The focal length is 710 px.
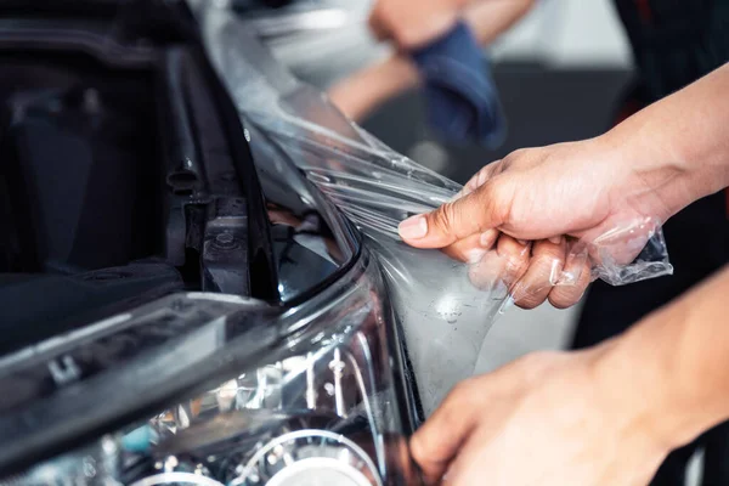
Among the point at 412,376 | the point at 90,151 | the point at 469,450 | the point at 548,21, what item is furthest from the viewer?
the point at 548,21

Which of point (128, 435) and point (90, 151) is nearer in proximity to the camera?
point (128, 435)

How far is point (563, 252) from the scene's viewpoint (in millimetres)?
568

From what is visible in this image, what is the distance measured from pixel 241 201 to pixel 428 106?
0.55 metres

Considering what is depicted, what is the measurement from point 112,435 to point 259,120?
461 millimetres

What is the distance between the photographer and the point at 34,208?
27.6 inches

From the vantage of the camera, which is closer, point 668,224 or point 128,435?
point 128,435

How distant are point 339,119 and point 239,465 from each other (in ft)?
1.37

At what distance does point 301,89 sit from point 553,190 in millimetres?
368

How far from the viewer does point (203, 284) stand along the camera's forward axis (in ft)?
1.57

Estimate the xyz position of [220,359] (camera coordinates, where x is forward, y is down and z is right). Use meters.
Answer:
(0.38, 0.06, -0.08)

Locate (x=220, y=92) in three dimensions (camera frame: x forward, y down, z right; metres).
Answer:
(0.76, -0.16, -0.15)

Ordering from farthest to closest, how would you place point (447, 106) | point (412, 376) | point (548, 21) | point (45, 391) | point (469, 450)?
point (548, 21)
point (447, 106)
point (412, 376)
point (469, 450)
point (45, 391)

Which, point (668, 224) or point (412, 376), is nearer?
point (412, 376)

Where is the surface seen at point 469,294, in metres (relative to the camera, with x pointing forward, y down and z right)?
(0.54, 0.04, 0.08)

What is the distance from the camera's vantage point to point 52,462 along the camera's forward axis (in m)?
0.34

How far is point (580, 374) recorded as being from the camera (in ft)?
1.40

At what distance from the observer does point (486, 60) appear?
43.1 inches

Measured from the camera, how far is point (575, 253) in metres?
0.57

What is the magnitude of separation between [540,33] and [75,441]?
220 centimetres

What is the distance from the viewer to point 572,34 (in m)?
2.34

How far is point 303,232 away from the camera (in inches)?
21.7

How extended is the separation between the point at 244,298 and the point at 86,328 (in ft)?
0.30
